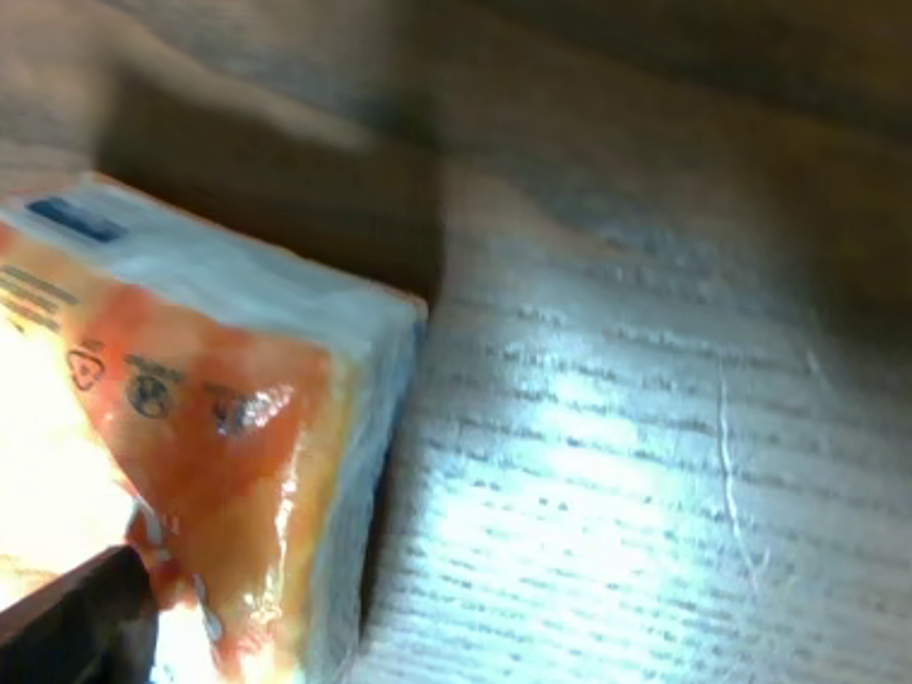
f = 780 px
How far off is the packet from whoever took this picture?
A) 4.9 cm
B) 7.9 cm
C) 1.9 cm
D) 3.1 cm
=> B
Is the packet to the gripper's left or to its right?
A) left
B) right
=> A
